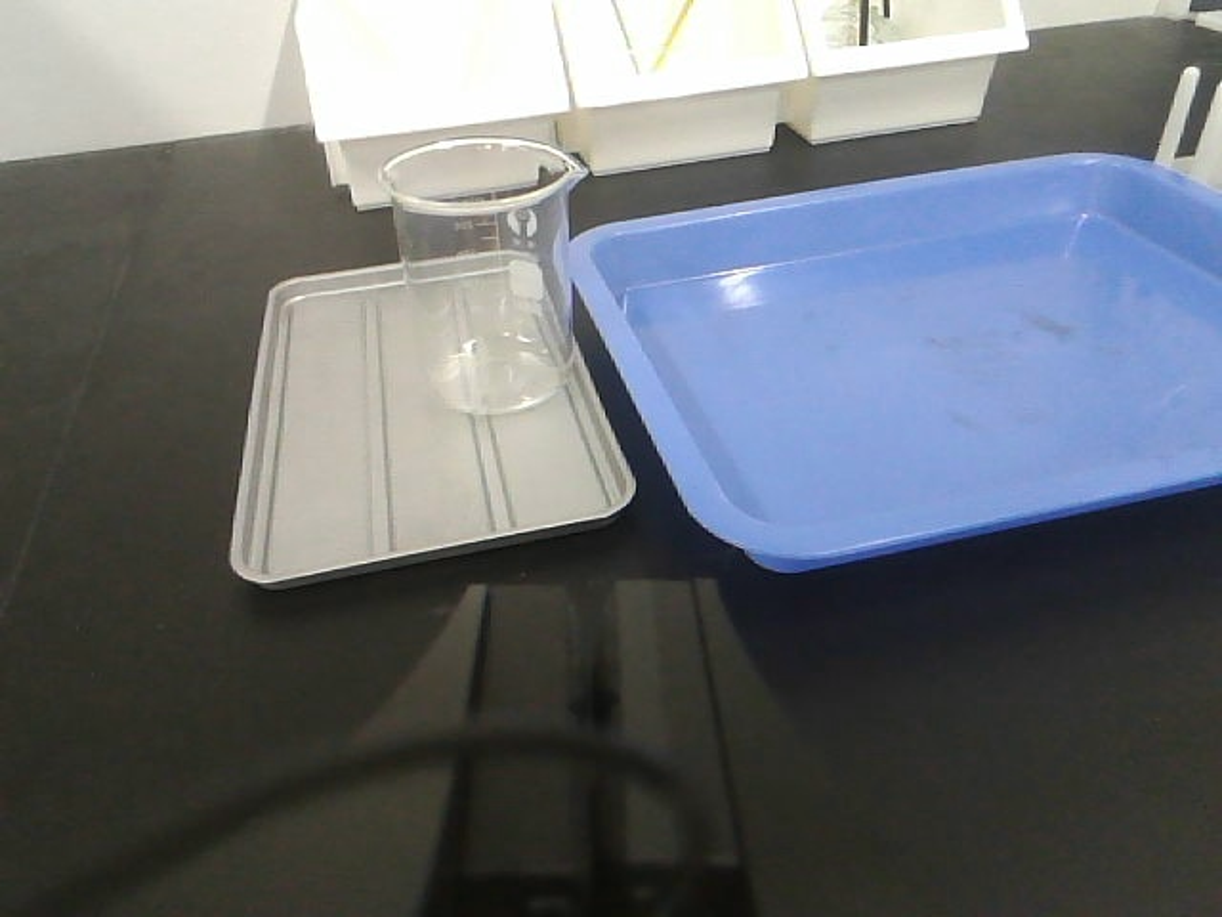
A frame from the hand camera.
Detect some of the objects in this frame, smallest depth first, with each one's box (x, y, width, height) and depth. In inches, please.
clear glass beaker: [380, 138, 206, 277]; 14.0 in
silver metal tray: [231, 266, 403, 320]; 15.4 in
blue plastic tray: [573, 155, 649, 416]; 16.6 in
white plastic object: [1155, 67, 67, 122]; 20.9 in
white plastic bin: [554, 0, 254, 174]; 23.6 in
white plastic bin: [783, 0, 246, 143]; 25.0 in
white plastic bin: [294, 0, 275, 208]; 28.8 in

